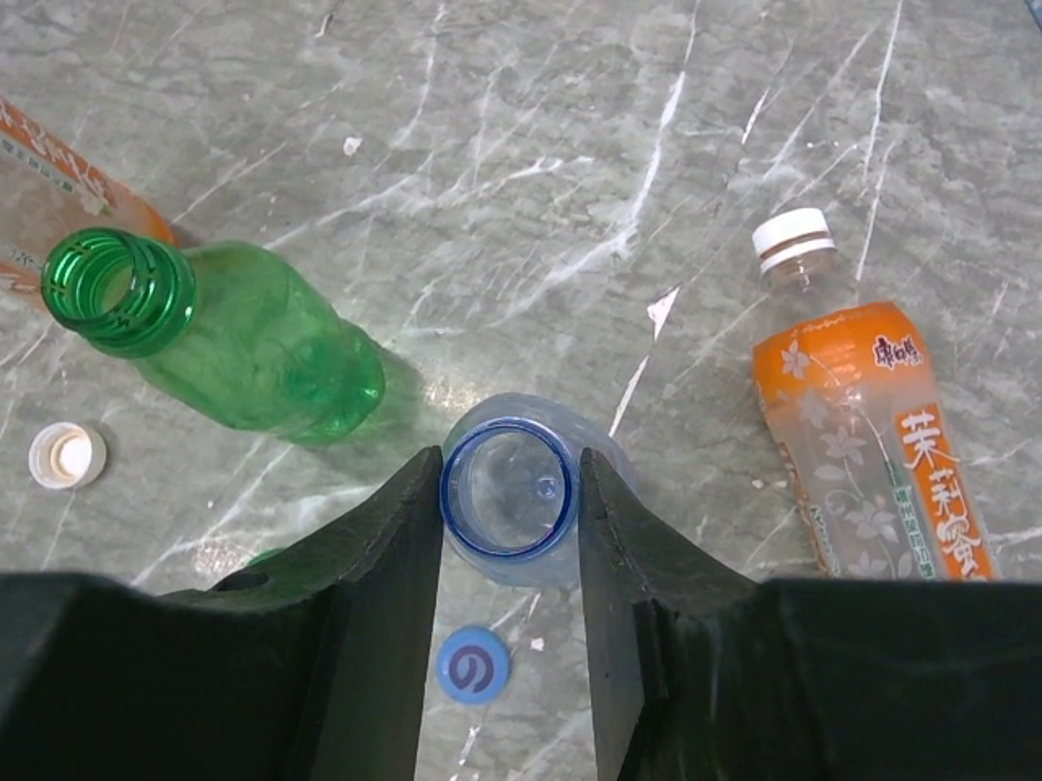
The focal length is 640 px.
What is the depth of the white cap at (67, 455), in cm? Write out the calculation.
True size ~ 3.1 cm
Endpoints: (67, 422), (67, 487)
Size in pixels = 487 - 422 = 65 px
Depth = focal length * true size / size in pixels = 640 * 3.1 / 65 = 30.5 cm
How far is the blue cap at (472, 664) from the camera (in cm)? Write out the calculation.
True size ~ 3.2 cm
Endpoints: (472, 627), (472, 703)
Size in pixels = 703 - 627 = 76 px
Depth = focal length * true size / size in pixels = 640 * 3.2 / 76 = 26.9 cm
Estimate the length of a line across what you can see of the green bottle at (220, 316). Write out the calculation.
True size ~ 5.2 cm
Endpoints: (175, 395), (260, 249)
Size in pixels = sqrt((260 - 175)**2 + (395 - 249)**2) = 169 px
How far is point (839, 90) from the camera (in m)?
0.317
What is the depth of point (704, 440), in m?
0.292
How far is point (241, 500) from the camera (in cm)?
29.8
